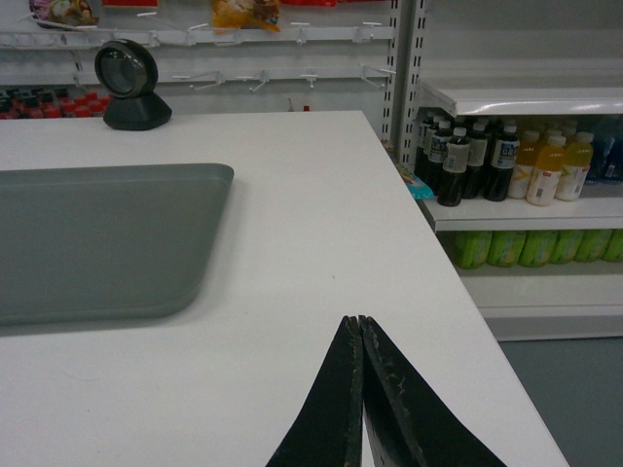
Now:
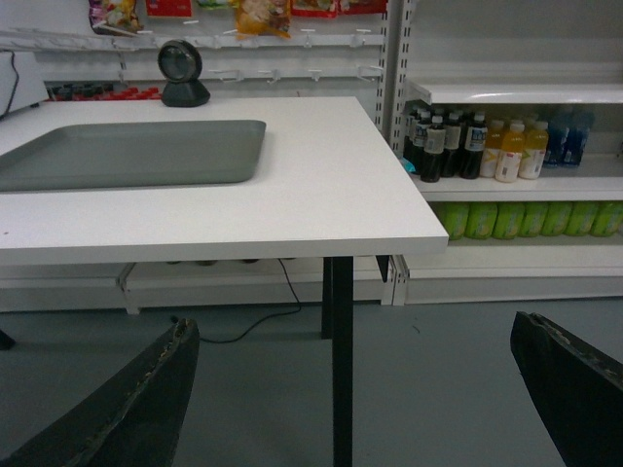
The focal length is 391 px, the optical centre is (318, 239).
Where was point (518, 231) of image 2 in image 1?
[549, 257]
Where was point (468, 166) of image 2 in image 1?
[495, 186]
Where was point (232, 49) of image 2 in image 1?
[209, 45]
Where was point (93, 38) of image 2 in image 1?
[39, 33]
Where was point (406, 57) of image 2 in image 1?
[420, 54]
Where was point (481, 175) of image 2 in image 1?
[509, 196]
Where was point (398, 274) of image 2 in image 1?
hidden
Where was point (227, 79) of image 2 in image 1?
[204, 82]
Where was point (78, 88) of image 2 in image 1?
[22, 94]
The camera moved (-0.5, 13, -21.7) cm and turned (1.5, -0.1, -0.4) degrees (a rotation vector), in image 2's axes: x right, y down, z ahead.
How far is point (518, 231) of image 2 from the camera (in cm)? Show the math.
Same point in image 1: (549, 257)
Lens distortion: small
With the camera's turn undone = (549, 257) rotated by (-1.5, 0.1, 0.4) degrees = (550, 269)
Shift in y = 269 - 231 = 38 px
Pixels from centre = 269 - 239 = 30 px
Depth = (focal length · move down - pixels from centre · move ahead) / shift = (391 · 13 - 30 · (-21.7)) / 38 = (5083 - (-651)) / 38 = 5734 / 38 = 150.9 cm
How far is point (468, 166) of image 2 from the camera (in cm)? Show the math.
Same point in image 1: (495, 186)
Lens distortion: small
With the camera's turn undone = (495, 186) rotated by (-1.5, 0.1, 0.4) degrees = (496, 198)
Shift in y = 198 - 166 = 32 px
Pixels from centre = 198 - 239 = -41 px
Depth = (focal length · move down - pixels from centre · move ahead) / shift = (391 · 13 - (-41) · (-21.7)) / 32 = (5083 - 889.7) / 32 = 4193.3 / 32 = 131.0 cm
